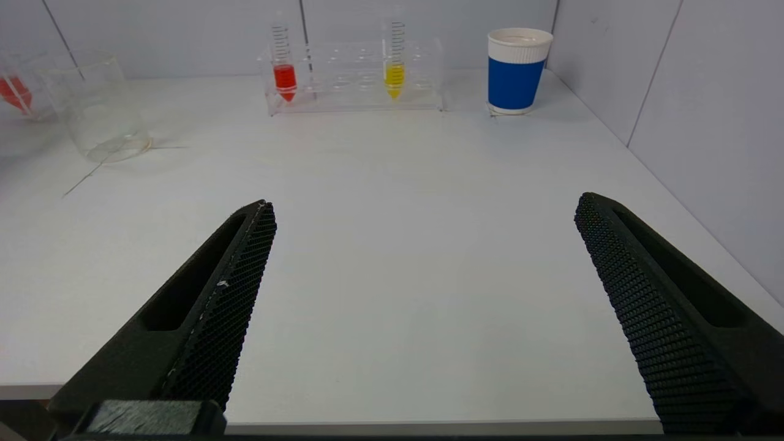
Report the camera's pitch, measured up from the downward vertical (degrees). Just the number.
52
